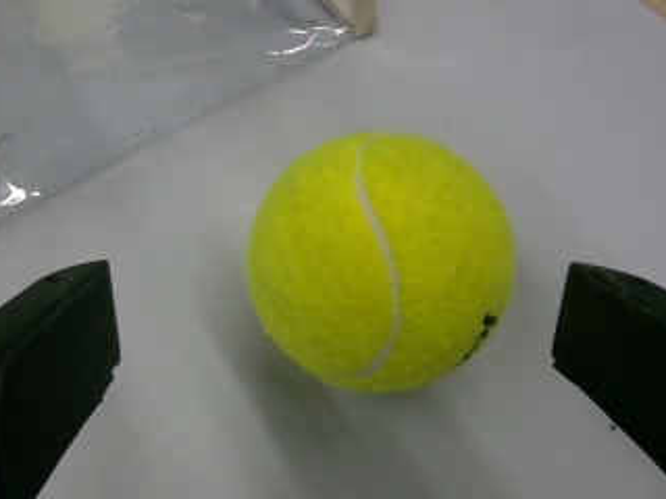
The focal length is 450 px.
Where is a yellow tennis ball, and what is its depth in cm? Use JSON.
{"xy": [381, 258], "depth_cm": 8.9}
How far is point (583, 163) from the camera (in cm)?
16.6
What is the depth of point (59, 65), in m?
0.195
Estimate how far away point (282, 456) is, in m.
0.133
